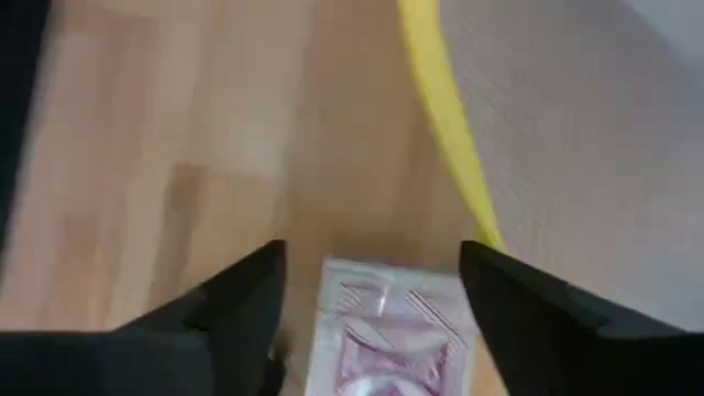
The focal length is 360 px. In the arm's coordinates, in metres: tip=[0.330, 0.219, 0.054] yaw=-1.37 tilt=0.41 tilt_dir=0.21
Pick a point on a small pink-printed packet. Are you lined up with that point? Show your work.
Small pink-printed packet: at (384, 329)
Going straight down, the gripper lands at: (375, 245)
Gap right in the picture ≈ 0.002 m
Gap up in the picture ≈ -0.033 m
Picture right, in the arm's axes = (cos(yaw), sin(yaw)) = (cos(-1.37), sin(-1.37)) = (0.199, -0.980)
Picture up, in the arm's axes = (-sin(yaw), cos(yaw)) = (0.980, 0.199)
Move = gap right · picture right + gap up · picture up = 0.002 · (0.199, -0.980) + (-0.033) · (0.980, 0.199) = (-0.032, -0.009) m
Target = tip + move = (0.330, 0.219) + (-0.032, -0.009) = (0.298, 0.210) m
Length of the move = √((-0.032)² + (-0.009)²) = 0.033 m
Lined up (within 0.02 m)? 0.033 ≥ 0.02, so no
